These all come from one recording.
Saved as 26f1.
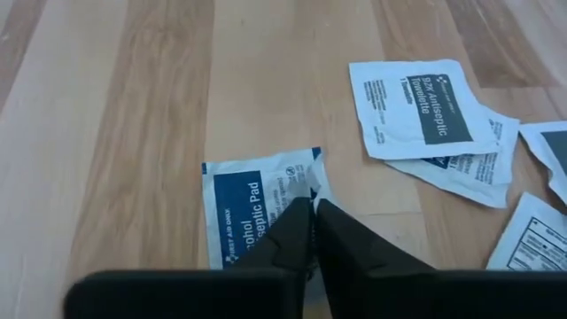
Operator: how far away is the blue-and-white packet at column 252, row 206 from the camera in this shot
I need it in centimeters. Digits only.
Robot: 10.4
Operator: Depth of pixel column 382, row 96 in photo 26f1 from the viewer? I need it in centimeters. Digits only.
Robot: 12.2
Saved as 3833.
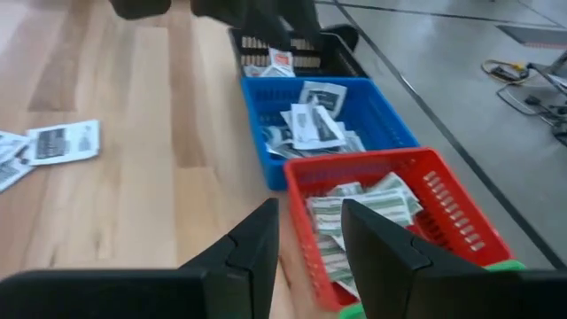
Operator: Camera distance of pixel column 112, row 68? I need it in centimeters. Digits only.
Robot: 34.2
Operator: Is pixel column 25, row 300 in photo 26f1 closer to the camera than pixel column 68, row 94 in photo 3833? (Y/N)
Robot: Y.
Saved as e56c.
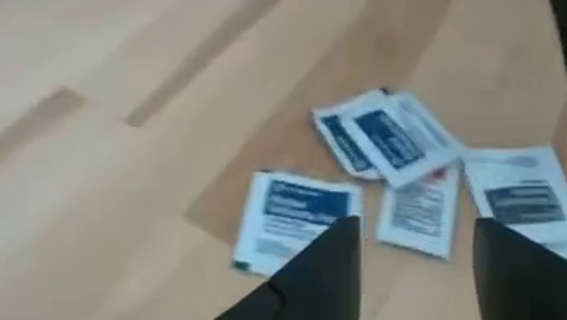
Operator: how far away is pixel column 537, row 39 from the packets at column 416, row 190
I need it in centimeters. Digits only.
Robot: 15.7
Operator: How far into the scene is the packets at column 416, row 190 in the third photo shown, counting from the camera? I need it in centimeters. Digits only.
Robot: 24.3
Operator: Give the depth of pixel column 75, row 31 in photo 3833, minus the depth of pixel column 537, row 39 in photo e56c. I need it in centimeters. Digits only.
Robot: 5.8
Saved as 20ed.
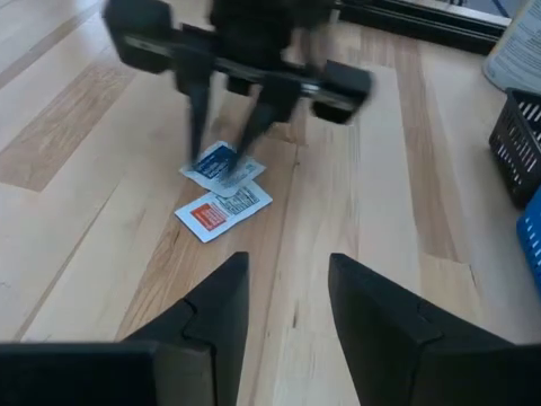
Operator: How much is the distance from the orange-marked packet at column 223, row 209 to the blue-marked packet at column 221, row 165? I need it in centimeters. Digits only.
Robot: 4.4
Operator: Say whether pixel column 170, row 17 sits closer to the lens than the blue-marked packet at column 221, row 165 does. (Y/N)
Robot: Y.
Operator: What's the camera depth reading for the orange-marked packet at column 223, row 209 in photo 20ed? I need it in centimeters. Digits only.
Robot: 25.8
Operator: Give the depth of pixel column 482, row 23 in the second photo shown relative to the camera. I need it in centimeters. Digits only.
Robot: 342.9
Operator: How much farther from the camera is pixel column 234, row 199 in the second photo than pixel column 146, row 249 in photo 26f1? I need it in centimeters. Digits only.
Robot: 16.3
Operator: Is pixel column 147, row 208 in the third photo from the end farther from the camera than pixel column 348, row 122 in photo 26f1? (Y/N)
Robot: Y.
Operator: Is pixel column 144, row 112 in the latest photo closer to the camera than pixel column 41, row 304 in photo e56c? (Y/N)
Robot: N.
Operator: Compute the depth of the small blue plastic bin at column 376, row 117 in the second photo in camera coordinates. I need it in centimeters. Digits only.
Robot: 31.6
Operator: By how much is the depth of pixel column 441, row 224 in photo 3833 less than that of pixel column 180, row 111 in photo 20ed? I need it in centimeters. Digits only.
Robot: 6.1
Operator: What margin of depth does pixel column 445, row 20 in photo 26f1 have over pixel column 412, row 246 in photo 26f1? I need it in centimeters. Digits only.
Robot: 4.2
